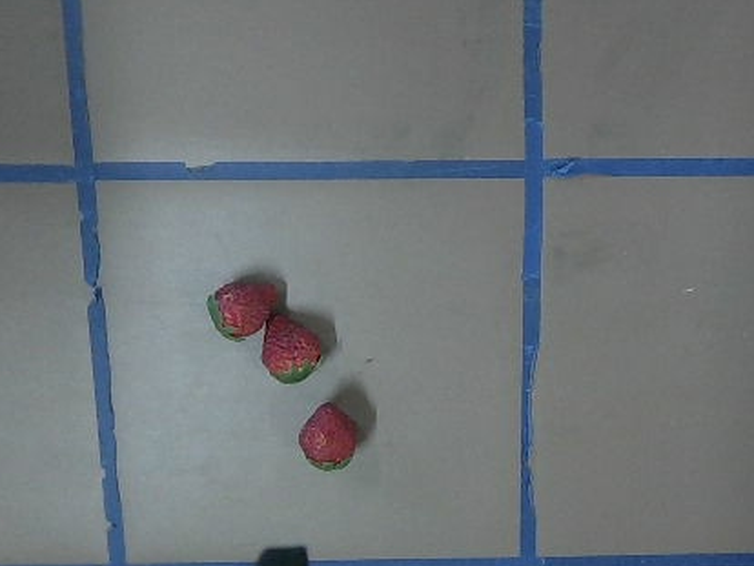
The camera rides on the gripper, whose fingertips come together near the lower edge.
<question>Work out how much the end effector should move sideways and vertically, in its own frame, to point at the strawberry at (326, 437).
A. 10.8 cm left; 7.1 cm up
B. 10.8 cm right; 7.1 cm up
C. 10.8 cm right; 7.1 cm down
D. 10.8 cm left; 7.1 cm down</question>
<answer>D. 10.8 cm left; 7.1 cm down</answer>
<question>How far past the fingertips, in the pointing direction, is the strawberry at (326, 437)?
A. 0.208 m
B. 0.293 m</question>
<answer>B. 0.293 m</answer>
